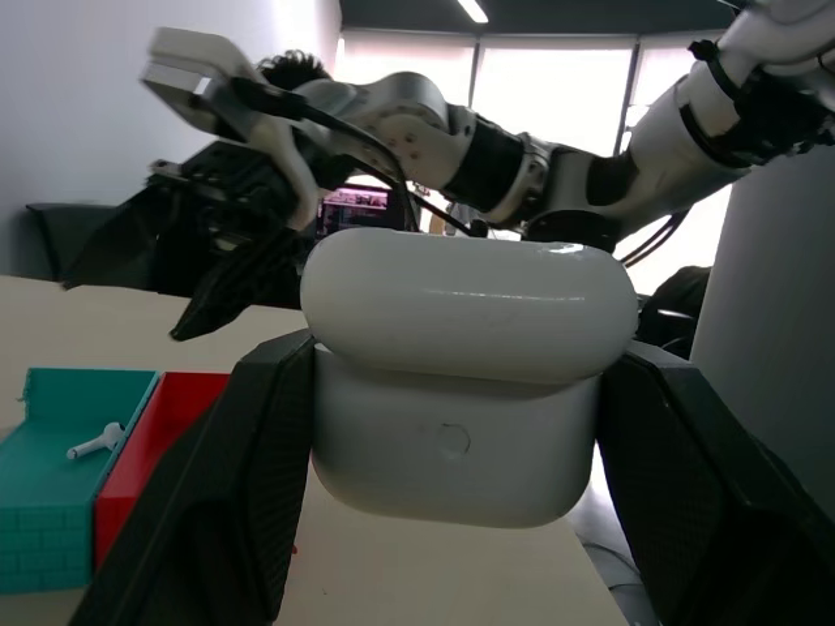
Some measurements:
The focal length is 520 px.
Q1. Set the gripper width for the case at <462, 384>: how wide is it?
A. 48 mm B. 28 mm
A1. A

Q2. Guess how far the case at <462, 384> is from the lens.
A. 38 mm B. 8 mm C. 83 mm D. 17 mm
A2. C

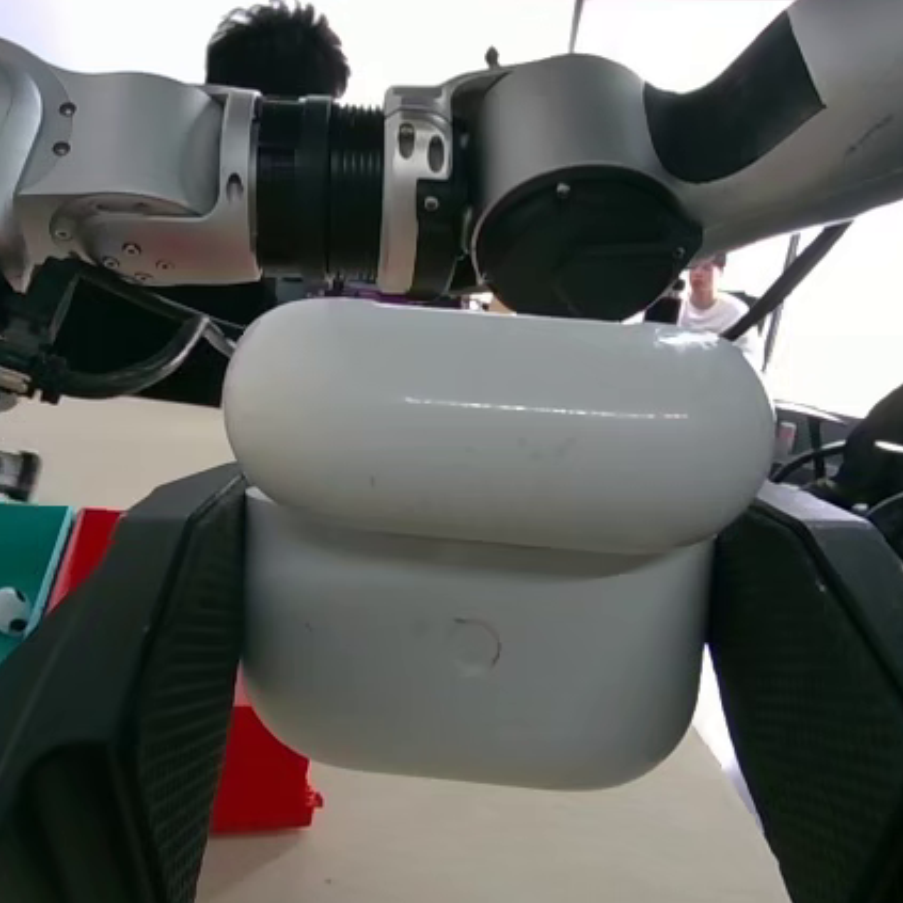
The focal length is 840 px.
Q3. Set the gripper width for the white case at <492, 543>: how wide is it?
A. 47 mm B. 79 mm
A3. A

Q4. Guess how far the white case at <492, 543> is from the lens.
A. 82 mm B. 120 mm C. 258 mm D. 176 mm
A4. A

